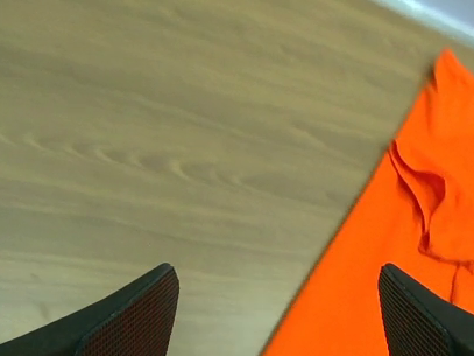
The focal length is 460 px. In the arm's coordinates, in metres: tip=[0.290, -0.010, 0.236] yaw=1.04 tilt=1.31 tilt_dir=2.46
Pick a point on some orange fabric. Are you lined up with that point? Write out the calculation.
Orange fabric: pixel (445, 209)
Going straight down, the gripper lands at: (137, 340)
Offset right in the picture ≈ 0.326 m
Offset up in the picture ≈ 0.165 m
Picture right, in the arm's axes = (cos(yaw), sin(yaw)) = (cos(1.04), sin(1.04)) = (0.506, 0.862)
Picture up, in the arm's axes = (-sin(yaw), cos(yaw)) = (-0.862, 0.506)
Move = offset right × picture right + offset up × picture up = 0.326 × (0.506, 0.862) + 0.165 × (-0.862, 0.506) = (0.023, 0.365) m
New position = tip + move = (0.290, -0.010) + (0.023, 0.365) = (0.313, 0.355) m
Length of the move = √(0.023² + 0.365²) = 0.366 m
Lined up (within 0.02 m)? 0.366 ≥ 0.02, so no
